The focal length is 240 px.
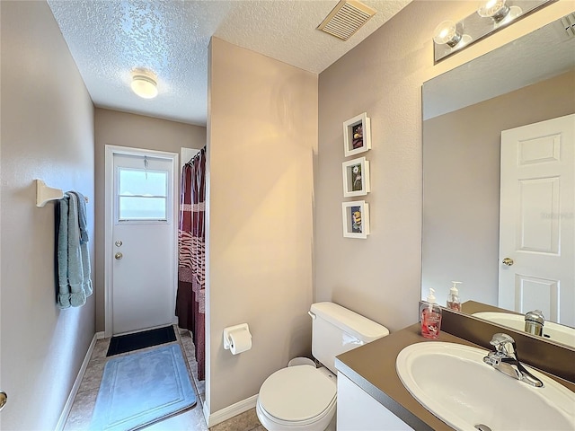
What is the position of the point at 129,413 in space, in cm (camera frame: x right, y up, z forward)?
(-104, -131, 162)

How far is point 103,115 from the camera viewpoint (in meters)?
2.55

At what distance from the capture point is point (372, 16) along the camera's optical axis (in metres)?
1.34

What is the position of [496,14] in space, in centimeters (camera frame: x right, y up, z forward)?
(83, 79, 97)

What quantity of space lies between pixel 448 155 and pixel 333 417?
139 centimetres

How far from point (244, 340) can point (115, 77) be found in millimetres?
2237

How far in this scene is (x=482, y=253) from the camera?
103cm

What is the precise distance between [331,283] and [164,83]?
6.90ft

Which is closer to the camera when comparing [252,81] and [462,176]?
[462,176]

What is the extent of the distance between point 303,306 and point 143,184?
2.27 meters

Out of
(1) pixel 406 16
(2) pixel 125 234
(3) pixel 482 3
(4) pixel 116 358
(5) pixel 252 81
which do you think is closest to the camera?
(3) pixel 482 3

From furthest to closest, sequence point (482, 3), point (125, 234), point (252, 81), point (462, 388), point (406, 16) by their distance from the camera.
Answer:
point (125, 234) > point (252, 81) > point (406, 16) > point (482, 3) > point (462, 388)

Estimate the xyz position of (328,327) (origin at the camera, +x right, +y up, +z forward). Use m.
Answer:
(0.25, -0.69, 1.50)

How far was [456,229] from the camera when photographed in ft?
3.67

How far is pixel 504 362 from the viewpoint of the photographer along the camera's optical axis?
0.81 m

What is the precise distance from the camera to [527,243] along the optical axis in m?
0.90

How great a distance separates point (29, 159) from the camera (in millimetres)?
1072

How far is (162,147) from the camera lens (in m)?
2.82

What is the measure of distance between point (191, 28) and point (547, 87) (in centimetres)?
169

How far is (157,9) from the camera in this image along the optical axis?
4.23ft

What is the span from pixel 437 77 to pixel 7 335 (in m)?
2.06

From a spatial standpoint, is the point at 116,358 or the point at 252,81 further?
the point at 116,358
